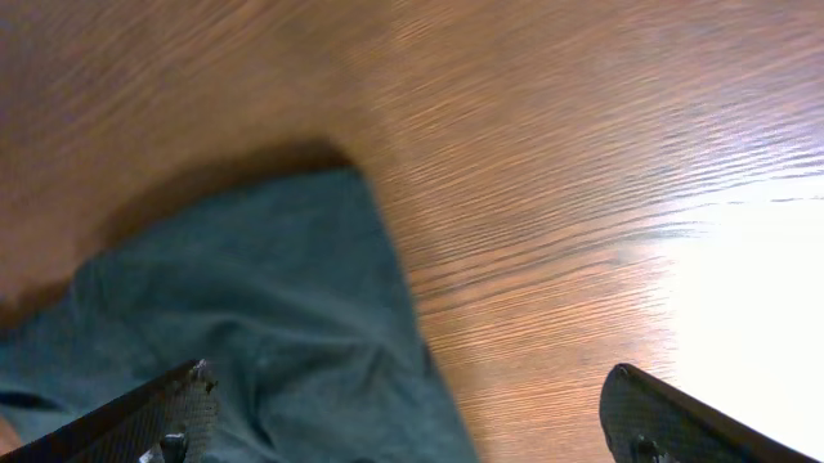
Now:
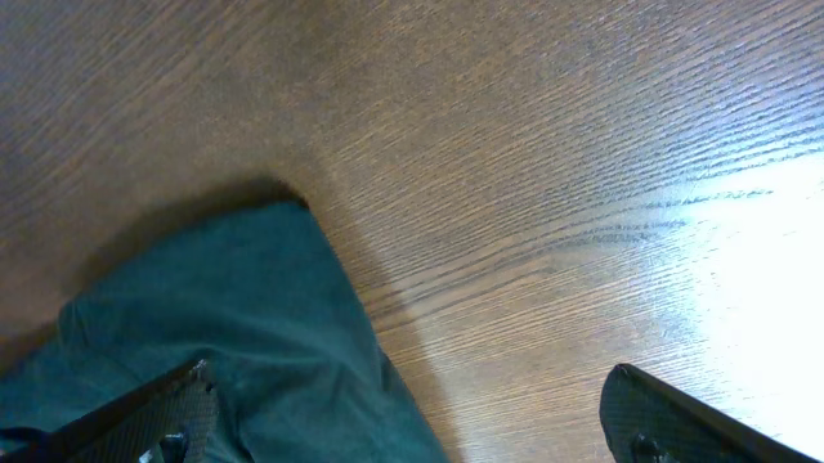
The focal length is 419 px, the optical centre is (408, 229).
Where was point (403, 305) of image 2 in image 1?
[454, 288]
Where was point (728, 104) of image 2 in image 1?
out of view
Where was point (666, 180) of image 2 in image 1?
[761, 175]
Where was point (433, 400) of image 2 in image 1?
[468, 389]
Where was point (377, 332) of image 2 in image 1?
[421, 315]
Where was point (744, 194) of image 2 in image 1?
out of view
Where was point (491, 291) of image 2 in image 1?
[550, 279]
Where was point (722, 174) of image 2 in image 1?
[823, 173]
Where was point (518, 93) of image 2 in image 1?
[616, 70]
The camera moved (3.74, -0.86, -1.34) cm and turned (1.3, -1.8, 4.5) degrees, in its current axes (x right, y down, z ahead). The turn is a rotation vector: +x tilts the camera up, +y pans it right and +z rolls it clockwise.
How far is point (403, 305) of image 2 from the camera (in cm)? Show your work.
Match in image 1: (454, 288)
Lens distortion: small
Without the rotation = (454, 288) rotated by (-1.3, 1.8, -4.5) degrees = (472, 294)
Shift in x = 472 - 403 = 69 px
Pixels from centre = 472 - 408 = 64 px
Depth = (focal length · move right - pixels from centre · move ahead) / shift = (419 · 3.74 - 64 · (-1.34)) / 69 = (1567.06 - (-85.76)) / 69 = 1652.82 / 69 = 24.0 cm
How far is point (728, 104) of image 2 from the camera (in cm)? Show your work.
Match in image 1: out of view, so can't triangulate
Estimated depth ≈ 16.8 cm
